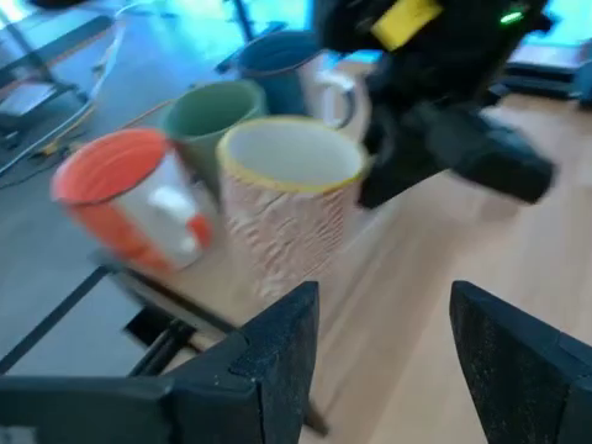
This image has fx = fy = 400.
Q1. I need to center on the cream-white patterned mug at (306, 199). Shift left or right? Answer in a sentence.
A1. To bring the tool in line with the cream-white patterned mug at (306, 199), nudge it left.

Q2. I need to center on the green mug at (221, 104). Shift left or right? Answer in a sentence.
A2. To bring the tool in line with the green mug at (221, 104), nudge it left.

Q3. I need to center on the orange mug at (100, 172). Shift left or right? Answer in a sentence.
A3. To bring the tool in line with the orange mug at (100, 172), nudge it left.

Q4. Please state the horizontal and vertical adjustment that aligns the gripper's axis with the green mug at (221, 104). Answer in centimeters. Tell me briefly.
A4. The gripper should go 12.8 cm left and 3.5 cm up.

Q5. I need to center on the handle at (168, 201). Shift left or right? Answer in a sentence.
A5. To bring the tool in line with the handle at (168, 201), nudge it left.

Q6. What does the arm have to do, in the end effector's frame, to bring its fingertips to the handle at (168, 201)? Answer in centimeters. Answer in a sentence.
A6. The gripper should go 13.9 cm left, 2.6 cm down and 17.8 cm forward.

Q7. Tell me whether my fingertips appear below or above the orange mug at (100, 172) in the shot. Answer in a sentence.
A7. In the shot, the fingertips are below the orange mug at (100, 172).

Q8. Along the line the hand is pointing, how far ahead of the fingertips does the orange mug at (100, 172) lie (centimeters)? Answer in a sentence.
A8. In the pointing direction, the distance still to close between the jaws and the orange mug at (100, 172) is 21.9 cm.

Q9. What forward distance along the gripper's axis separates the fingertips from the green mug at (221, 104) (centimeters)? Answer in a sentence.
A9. The axial distance from the jaws to the green mug at (221, 104) is 29.3 cm.

